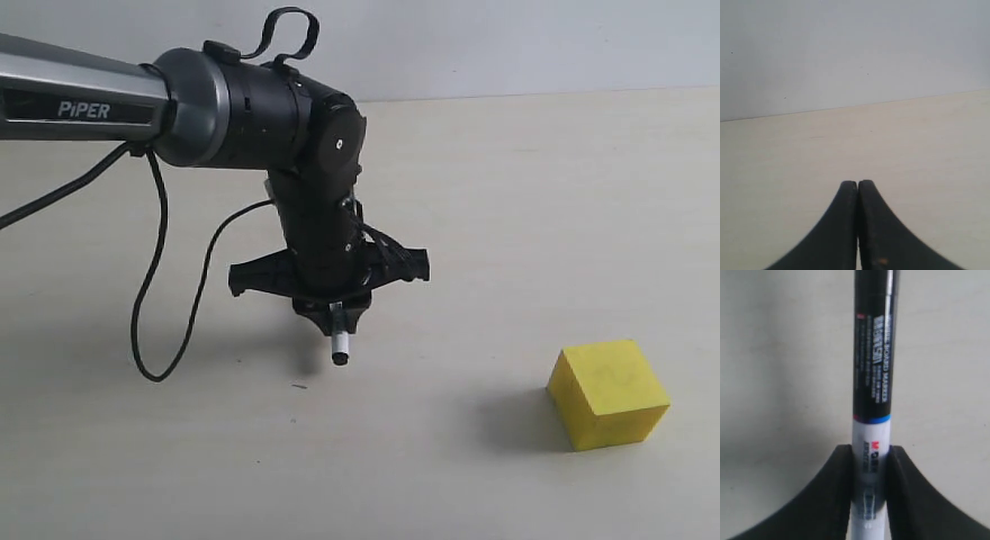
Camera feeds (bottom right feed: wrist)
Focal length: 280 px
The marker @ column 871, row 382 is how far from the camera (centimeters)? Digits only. 9
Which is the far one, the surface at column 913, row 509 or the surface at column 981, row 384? surface at column 981, row 384
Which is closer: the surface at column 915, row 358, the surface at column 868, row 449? surface at column 868, row 449
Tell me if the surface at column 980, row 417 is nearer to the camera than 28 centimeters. yes
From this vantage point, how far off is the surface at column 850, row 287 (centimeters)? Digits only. 12
